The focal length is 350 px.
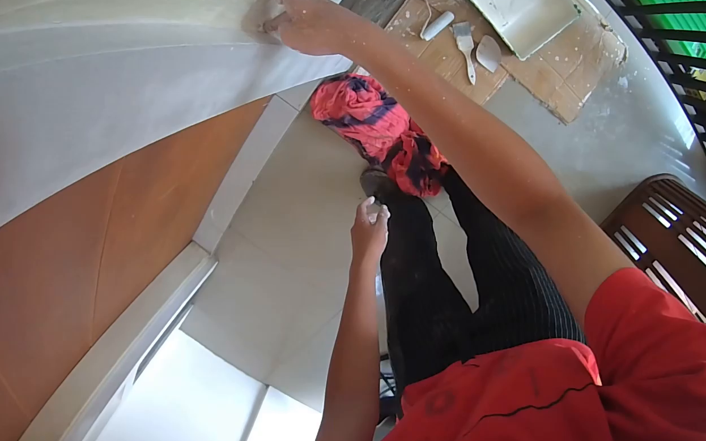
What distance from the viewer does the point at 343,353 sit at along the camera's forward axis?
1.424ft

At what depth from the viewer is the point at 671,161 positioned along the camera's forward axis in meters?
0.973

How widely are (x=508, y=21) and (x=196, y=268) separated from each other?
144.9 centimetres

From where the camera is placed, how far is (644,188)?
3.308 feet

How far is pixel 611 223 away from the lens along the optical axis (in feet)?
3.566

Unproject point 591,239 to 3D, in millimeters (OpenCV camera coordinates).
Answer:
(179, 18, 218)

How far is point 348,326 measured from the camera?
1.546ft

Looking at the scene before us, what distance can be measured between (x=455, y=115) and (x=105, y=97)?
0.257 metres

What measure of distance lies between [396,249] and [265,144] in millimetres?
597

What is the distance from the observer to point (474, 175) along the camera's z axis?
0.300m

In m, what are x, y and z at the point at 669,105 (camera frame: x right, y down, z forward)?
(1.267, -0.424, 0.901)

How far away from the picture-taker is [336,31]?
26.9 cm

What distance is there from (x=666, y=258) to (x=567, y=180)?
1.568 feet

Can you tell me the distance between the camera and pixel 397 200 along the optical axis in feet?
3.600

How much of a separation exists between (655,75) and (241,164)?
154.4 cm

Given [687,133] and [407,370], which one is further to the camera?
[687,133]

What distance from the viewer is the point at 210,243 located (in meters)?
1.385

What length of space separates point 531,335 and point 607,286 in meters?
0.306

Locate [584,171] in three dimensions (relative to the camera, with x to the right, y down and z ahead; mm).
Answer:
(832, -161, 1046)
